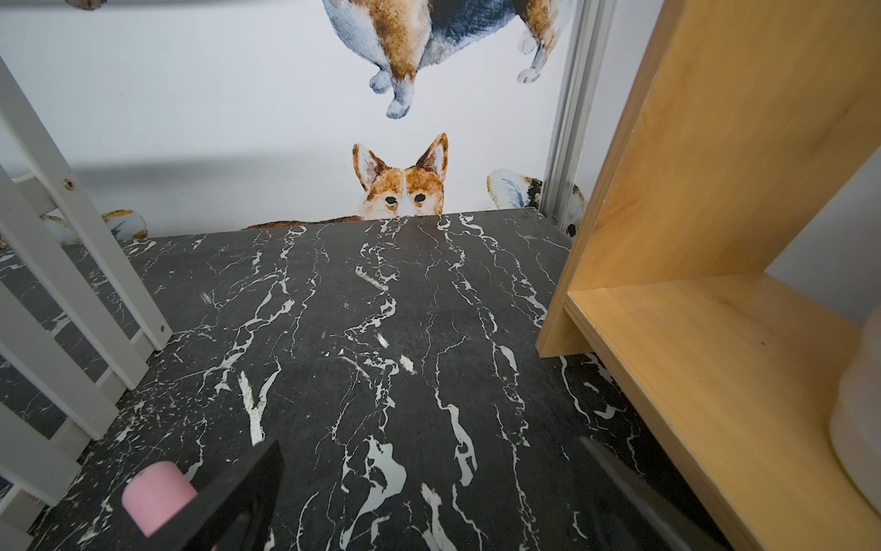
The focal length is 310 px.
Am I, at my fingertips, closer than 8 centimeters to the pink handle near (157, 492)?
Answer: no
